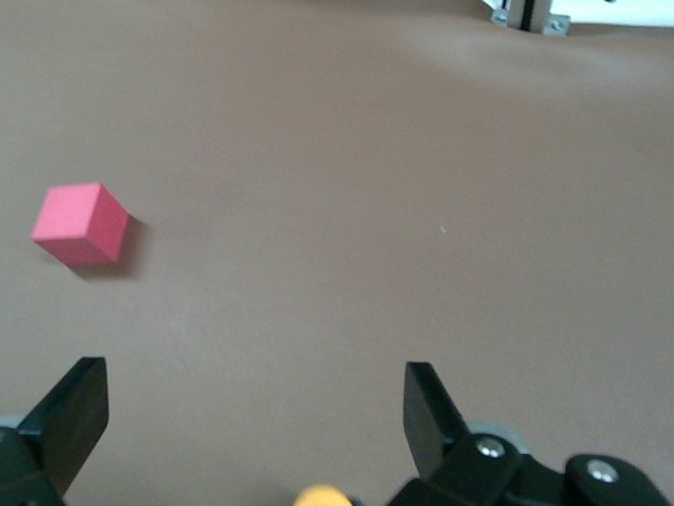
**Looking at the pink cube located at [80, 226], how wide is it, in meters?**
0.084 m

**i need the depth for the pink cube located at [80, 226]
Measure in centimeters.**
46.7 cm

